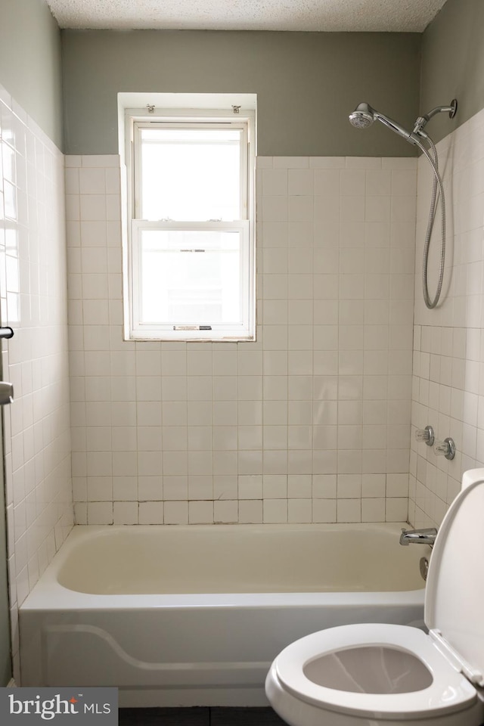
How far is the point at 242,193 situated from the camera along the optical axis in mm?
2568

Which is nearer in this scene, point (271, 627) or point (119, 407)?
point (271, 627)

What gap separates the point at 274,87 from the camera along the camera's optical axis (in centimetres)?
234

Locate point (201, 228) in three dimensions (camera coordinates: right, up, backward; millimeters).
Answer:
(-190, 631, -2535)

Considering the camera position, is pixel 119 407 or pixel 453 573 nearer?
pixel 453 573

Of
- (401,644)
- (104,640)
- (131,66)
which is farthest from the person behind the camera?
(131,66)

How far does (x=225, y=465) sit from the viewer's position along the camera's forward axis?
96.9 inches

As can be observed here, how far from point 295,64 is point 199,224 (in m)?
0.80

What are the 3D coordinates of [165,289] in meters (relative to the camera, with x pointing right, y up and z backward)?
(-0.37, 0.35, -2.57)

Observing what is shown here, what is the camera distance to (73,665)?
1.82 meters

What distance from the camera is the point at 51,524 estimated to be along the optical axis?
2.13m

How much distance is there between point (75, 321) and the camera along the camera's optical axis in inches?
94.2

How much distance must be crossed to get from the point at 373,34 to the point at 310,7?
357mm

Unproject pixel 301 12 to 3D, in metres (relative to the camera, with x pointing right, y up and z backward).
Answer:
(0.24, 1.41, -2.17)

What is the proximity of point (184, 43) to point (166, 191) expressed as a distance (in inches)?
24.4

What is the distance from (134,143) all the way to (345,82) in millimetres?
993

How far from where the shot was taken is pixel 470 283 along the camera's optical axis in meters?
1.88

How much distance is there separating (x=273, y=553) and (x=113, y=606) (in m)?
0.83

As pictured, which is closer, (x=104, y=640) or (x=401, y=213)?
(x=104, y=640)

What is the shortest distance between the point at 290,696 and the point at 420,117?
82.9 inches

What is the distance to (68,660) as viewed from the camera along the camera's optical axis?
182cm

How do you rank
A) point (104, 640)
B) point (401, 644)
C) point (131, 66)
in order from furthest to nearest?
point (131, 66) > point (104, 640) > point (401, 644)

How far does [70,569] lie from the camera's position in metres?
2.21
